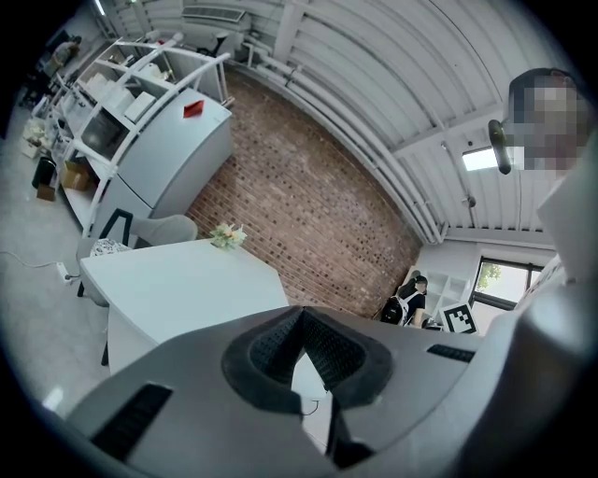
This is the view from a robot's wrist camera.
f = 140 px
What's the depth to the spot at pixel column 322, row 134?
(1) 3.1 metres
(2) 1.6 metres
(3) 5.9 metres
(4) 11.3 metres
2
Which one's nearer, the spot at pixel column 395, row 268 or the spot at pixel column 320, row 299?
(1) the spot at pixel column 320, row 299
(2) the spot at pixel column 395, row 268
1
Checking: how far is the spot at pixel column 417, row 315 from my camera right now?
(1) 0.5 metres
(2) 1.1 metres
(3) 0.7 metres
2
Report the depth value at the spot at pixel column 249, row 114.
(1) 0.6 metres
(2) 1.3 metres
2
